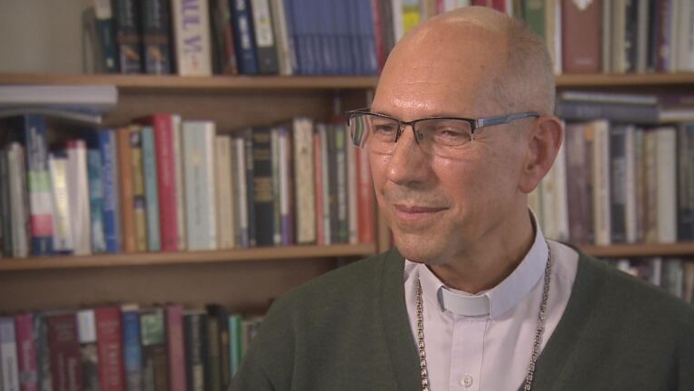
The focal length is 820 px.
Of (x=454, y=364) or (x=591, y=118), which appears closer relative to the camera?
(x=454, y=364)

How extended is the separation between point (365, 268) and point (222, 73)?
35.8 inches

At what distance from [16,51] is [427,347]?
4.72 ft

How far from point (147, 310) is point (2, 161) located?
489 millimetres

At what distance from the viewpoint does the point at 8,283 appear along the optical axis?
2.11 m

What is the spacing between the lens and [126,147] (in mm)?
1951

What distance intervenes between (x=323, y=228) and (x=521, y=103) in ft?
3.42

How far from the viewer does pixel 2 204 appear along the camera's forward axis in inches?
73.3

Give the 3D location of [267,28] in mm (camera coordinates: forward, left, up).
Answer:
(1971, 191, 401)

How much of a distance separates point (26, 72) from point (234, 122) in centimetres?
55

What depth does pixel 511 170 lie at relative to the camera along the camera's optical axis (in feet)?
3.63

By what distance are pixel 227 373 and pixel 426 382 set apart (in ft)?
3.35

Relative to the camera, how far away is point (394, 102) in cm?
108

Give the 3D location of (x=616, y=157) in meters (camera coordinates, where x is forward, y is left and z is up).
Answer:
(2.18, -0.71, 0.10)

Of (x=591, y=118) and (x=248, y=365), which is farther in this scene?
(x=591, y=118)

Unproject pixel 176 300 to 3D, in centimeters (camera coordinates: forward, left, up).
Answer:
(224, 46, -29)

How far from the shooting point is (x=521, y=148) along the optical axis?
1.12 metres

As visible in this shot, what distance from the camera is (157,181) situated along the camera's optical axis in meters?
1.97

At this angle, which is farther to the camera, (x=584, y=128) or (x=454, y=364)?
(x=584, y=128)

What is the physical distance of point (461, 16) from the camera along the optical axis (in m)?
1.11

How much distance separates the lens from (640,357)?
1.09 metres
